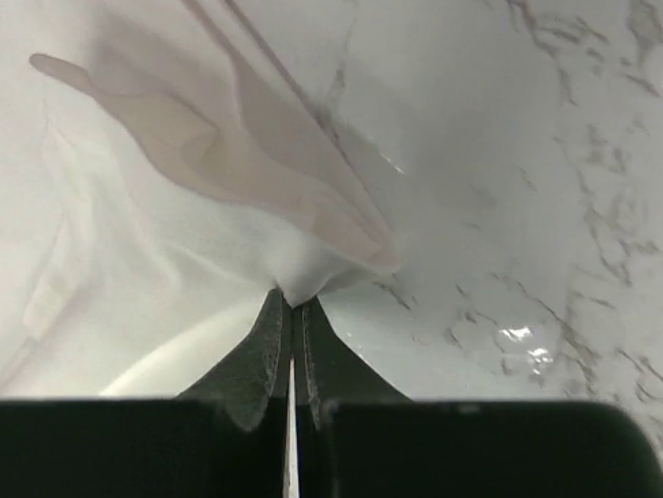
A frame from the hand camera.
<question>Work out which of the surface at (155, 360) and the surface at (457, 365) is closer to the camera.</question>
<answer>The surface at (457, 365), it seems.</answer>
<question>Could you estimate how far the surface at (96, 255) is from the camera in cm?</question>
<answer>The surface at (96, 255) sits about 18.3 centimeters away.</answer>
<question>For the surface at (130, 4) and the surface at (475, 29), which is farther from the camera?</question>
<answer>The surface at (130, 4) is further away.</answer>
<question>Is distance camera to the surface at (216, 59) smaller than 9 centimeters? Reply YES or NO.</question>
<answer>NO</answer>
<question>Depth reading at the surface at (442, 376) in cm?</question>
<answer>Roughly 15.1 centimeters from the viewpoint.</answer>
